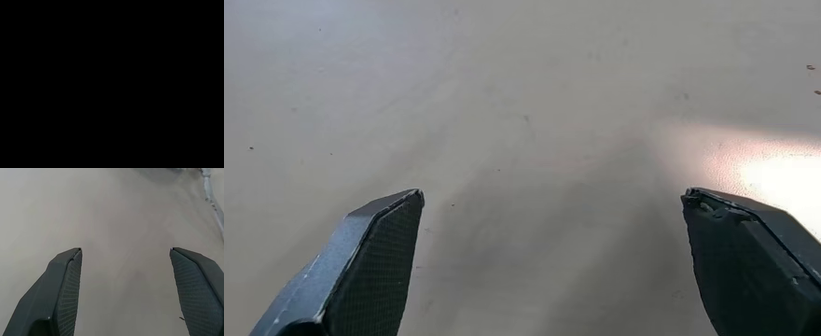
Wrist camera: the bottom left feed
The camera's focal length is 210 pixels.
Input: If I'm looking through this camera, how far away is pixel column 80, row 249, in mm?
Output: Around 110mm.
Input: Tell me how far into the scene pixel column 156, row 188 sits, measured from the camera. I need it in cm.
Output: Depth: 14.8cm.
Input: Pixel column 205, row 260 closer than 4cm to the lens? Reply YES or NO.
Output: NO
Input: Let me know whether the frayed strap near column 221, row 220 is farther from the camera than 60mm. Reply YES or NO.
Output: YES
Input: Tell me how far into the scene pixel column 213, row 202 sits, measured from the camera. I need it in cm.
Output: Pixel column 213, row 202 sits about 14.3cm away.
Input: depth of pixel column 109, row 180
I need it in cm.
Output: Estimated at 15.3cm.
